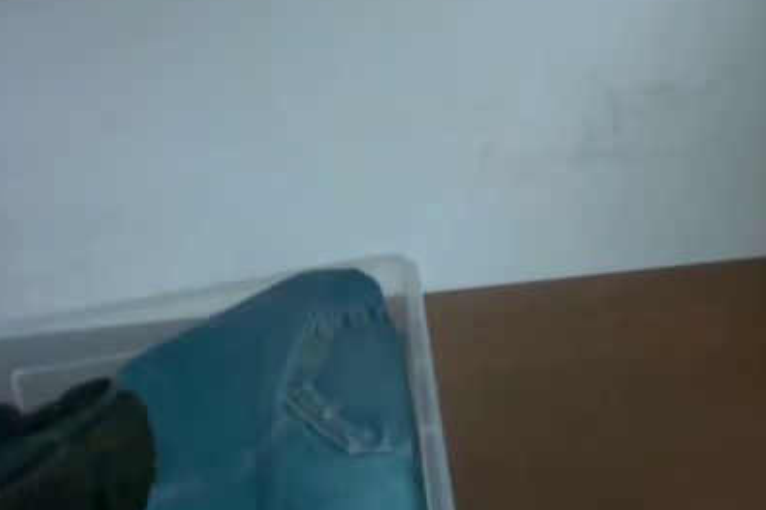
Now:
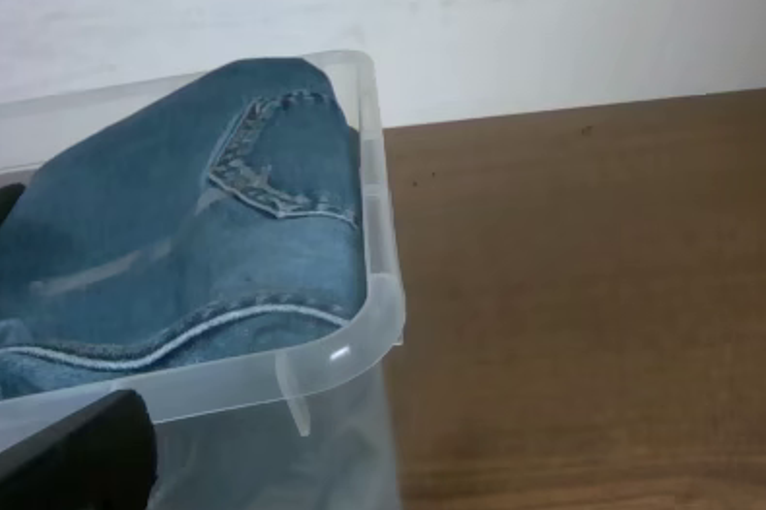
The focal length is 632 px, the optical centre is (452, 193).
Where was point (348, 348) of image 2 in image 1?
out of view
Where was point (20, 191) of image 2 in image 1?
[107, 386]
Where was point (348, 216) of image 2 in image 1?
[407, 450]
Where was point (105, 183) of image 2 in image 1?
[188, 390]
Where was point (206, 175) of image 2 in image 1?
[281, 397]
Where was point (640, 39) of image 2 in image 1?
[655, 214]
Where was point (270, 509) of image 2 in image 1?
out of view
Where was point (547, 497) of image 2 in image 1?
out of view
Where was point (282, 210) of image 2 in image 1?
[352, 446]
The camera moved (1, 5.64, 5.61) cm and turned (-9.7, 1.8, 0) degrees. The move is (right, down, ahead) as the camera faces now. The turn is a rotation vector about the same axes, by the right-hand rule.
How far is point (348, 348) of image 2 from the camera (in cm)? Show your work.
Same point in image 1: out of view, so can't triangulate
Depth by eye: about 17.9 cm
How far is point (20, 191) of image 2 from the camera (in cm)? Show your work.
Same point in image 1: (107, 386)
Lens distortion: small
Corrected for the turn = (107, 386) rotated by (9.7, -1.8, 0) degrees = (94, 276)
Parallax in y = 276 - 191 = 85 px
Pixels from centre = 276 - 193 = 83 px
Depth = (focal length * move down - pixels from centre * move ahead) / parallax = (632 * 5.64 - 83 * 5.61) / 85 = (3564.48 - 465.63) / 85 = 3098.85 / 85 = 36.5 cm
